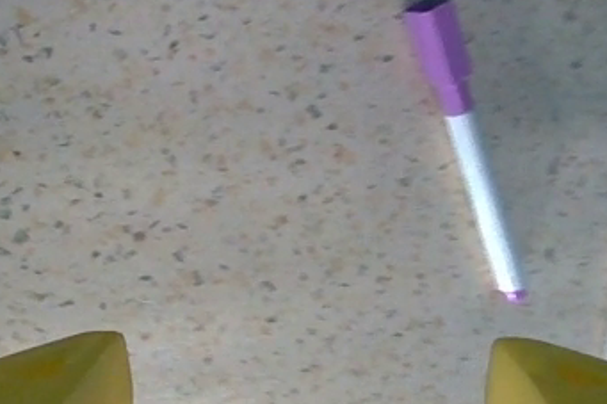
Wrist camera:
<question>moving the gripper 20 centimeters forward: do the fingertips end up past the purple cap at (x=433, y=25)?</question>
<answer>Yes</answer>
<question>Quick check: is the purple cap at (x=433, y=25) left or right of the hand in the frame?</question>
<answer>right</answer>
